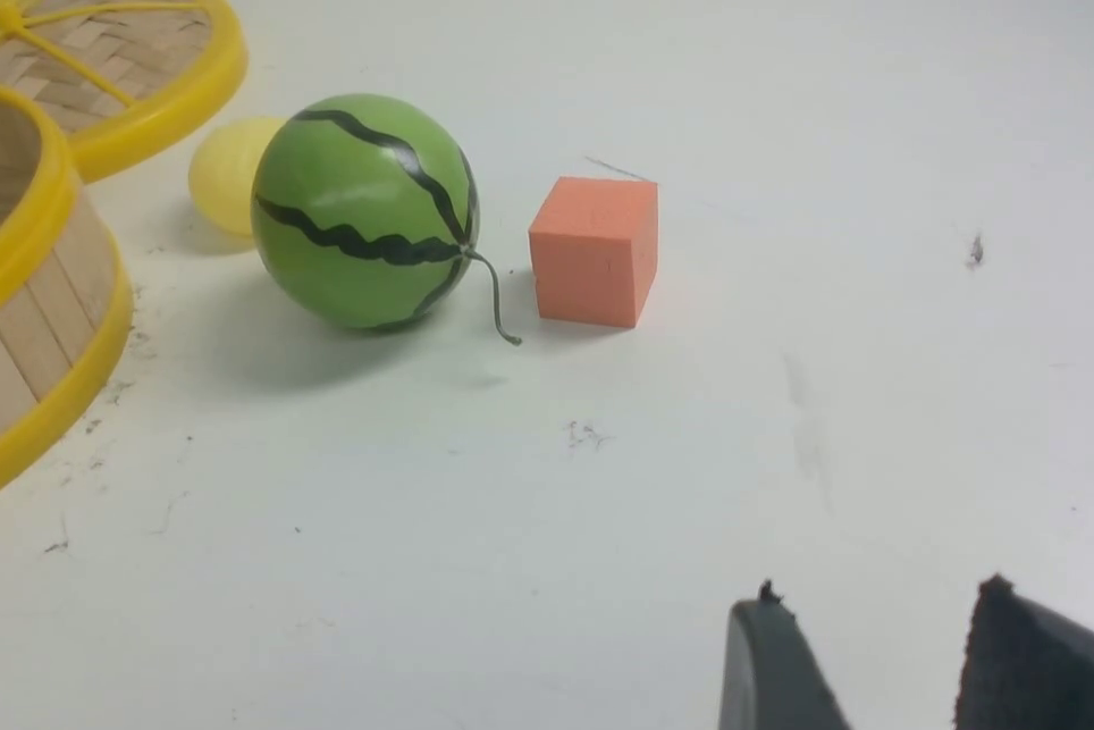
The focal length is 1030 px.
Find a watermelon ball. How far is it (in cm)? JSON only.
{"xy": [365, 196], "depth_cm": 31.7}
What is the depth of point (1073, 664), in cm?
9.3
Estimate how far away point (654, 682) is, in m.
0.248
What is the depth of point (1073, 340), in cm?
31.0
